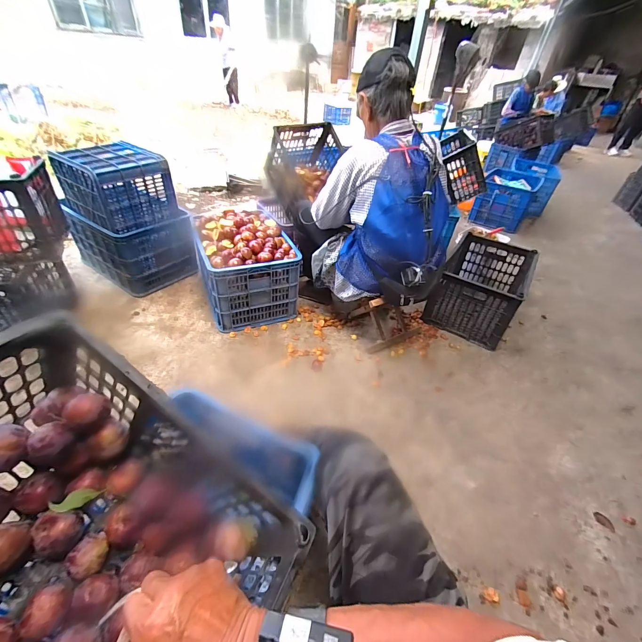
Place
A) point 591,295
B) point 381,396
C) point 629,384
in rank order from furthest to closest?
point 591,295 → point 629,384 → point 381,396

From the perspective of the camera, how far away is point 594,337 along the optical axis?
1544 millimetres

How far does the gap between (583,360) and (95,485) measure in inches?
67.97

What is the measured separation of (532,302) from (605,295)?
0.57m

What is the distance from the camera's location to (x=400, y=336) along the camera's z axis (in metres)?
1.39

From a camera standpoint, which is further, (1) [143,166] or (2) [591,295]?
(2) [591,295]

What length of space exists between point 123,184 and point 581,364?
212.6 centimetres

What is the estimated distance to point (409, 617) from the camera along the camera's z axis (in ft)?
0.88

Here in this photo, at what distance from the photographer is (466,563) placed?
0.78 metres

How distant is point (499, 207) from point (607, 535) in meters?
2.29

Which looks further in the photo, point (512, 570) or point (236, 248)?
point (236, 248)

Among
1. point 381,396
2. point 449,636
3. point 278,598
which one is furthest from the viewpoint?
point 381,396

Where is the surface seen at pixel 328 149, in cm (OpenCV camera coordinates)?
(4.1, -97.1, 177.5)

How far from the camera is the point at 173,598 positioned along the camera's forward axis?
0.27 metres

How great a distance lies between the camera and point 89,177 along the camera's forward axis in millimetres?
1282

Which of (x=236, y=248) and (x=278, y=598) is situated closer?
(x=278, y=598)

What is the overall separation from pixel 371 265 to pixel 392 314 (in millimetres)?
417

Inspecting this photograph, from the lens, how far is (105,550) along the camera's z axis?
0.48 m

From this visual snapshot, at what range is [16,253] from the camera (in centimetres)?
119.1

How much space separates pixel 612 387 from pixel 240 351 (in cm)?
152.3

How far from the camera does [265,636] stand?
0.760 ft

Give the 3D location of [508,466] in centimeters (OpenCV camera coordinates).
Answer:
(59.9, 46.5, 100.2)

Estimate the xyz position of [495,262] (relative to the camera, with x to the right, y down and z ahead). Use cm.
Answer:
(92.6, -31.1, 166.5)
